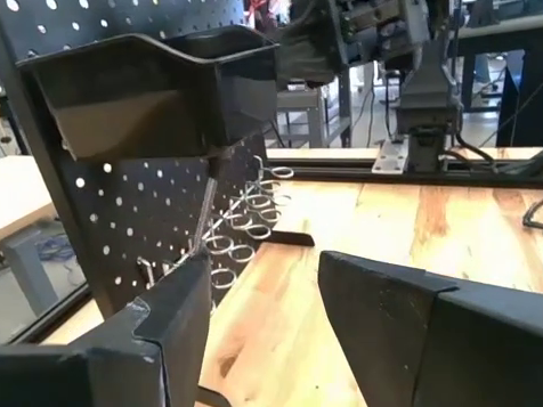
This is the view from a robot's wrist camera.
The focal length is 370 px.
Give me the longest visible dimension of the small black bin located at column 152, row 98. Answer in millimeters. 115 mm.
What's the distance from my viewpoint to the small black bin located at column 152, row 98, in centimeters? 15.3 cm.
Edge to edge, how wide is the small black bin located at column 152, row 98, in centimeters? 5.1 cm.
